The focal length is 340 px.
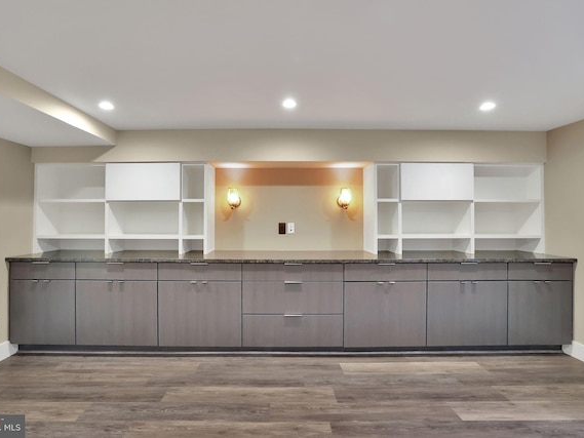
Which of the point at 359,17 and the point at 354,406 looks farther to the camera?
the point at 354,406

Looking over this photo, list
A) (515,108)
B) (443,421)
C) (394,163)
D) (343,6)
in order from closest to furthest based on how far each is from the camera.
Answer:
(343,6), (443,421), (515,108), (394,163)

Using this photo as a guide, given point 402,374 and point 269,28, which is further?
point 402,374

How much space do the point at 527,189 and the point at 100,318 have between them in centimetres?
480

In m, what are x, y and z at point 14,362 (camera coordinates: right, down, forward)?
(-2.57, 1.33, 3.08)

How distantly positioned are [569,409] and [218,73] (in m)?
3.34

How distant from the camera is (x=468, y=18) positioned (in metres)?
1.67

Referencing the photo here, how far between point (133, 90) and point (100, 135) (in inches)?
38.9

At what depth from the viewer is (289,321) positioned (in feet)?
10.9

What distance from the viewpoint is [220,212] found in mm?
4008

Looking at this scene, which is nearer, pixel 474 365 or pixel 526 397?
pixel 526 397

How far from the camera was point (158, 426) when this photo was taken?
2.16 metres

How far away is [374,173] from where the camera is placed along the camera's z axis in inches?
143

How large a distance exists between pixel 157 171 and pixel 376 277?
2483 millimetres

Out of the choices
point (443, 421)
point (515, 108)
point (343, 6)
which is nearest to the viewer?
point (343, 6)

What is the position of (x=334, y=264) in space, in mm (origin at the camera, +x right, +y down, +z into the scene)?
(409, 441, 3340)

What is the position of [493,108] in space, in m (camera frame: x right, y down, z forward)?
(1.70, -0.94, 2.92)

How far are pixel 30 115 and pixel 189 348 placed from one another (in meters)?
2.42

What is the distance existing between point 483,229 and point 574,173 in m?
0.99

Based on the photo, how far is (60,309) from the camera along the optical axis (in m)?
3.26

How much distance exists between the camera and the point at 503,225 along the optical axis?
4032 millimetres

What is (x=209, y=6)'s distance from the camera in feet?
5.05

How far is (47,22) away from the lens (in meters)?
1.63
